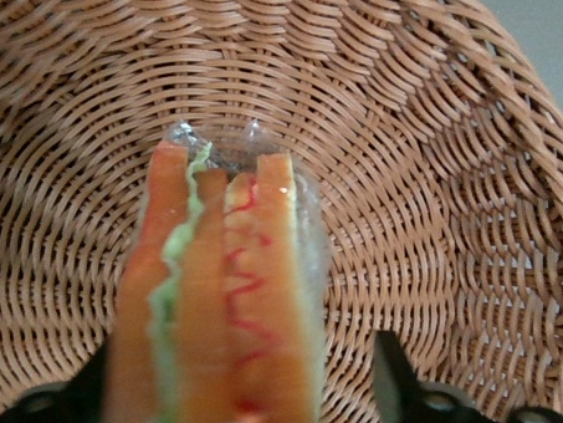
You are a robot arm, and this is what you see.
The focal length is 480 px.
Shift the hand to face the sandwich seen at (224, 300): how much over and up or down? Report lengths in millimeters. Tell me briefly. 5 mm left and 34 mm up, roughly.
